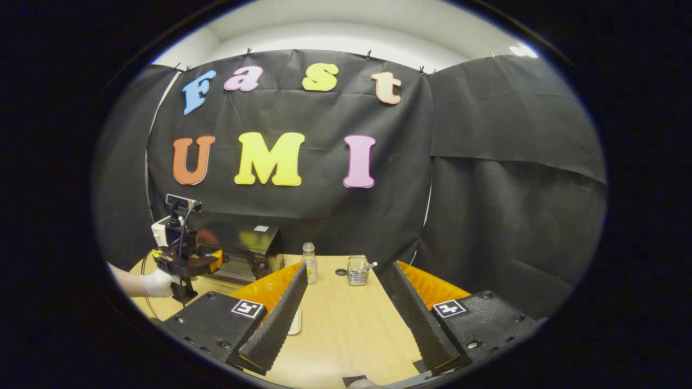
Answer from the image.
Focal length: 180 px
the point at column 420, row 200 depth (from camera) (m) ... 1.00
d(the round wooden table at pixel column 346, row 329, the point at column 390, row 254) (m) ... 0.72
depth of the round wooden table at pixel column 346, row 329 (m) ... 0.36
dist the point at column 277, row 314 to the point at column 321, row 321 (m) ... 0.47
